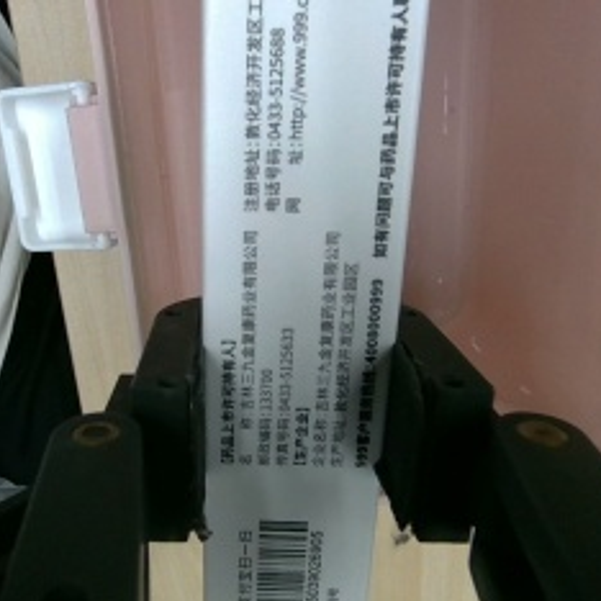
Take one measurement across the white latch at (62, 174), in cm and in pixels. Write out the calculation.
Actual size: about 4.5 cm
Endpoints: (46, 85), (75, 247)
Apparent size = sqrt((75 - 46)^2 + (247 - 85)^2) = 165 px
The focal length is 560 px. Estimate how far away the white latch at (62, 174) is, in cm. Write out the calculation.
Distance from the camera = focal length * actual size / apparent size = 560 * 4.5 / 165 = 15.3 cm
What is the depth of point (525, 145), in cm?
22.2
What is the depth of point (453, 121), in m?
0.26
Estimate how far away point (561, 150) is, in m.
0.20
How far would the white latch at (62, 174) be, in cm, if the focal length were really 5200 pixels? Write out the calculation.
Distance from the camera = focal length * actual size / apparent size = 5200 * 4.5 / 165 = 141.8 cm
